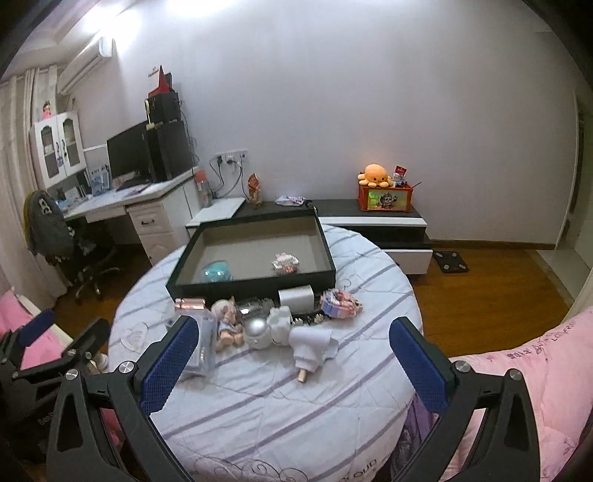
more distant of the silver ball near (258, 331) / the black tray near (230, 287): the black tray
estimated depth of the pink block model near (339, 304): 30.7 cm
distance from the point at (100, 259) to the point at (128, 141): 102.7 cm
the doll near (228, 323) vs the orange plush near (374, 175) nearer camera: the doll
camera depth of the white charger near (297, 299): 32.4 cm
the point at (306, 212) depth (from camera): 52.4 cm
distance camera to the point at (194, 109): 124.0 cm
